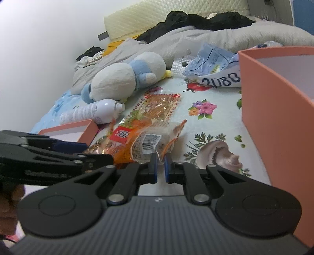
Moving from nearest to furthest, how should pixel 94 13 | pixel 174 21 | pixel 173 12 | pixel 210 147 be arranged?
1. pixel 210 147
2. pixel 174 21
3. pixel 173 12
4. pixel 94 13

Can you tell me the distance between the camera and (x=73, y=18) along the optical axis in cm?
143.3

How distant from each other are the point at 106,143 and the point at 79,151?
3.12 inches

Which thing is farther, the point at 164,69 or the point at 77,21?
the point at 77,21

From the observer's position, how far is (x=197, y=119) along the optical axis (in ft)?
0.84

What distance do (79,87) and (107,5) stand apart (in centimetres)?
157.8

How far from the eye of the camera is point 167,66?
0.44 metres

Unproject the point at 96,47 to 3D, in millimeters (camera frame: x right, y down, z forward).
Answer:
(-881, -1053, 1725)

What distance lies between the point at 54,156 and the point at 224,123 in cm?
24.4

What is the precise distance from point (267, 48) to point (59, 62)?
1867 mm

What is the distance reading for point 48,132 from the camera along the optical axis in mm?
416

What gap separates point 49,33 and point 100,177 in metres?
1.96

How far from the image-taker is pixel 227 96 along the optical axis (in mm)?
281

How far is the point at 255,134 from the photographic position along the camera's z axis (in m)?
0.17

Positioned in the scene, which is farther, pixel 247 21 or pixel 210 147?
pixel 247 21

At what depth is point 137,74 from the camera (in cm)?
37.3

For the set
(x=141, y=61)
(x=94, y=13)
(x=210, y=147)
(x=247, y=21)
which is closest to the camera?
(x=210, y=147)

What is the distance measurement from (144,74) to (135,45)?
0.53 metres

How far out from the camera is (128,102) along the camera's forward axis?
1.306 feet

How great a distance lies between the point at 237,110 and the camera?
0.24m

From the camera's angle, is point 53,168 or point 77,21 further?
point 77,21

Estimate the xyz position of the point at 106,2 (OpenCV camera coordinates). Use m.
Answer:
(-0.692, -1.577, 1.338)

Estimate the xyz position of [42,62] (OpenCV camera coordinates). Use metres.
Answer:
(-1.238, -0.628, 1.076)
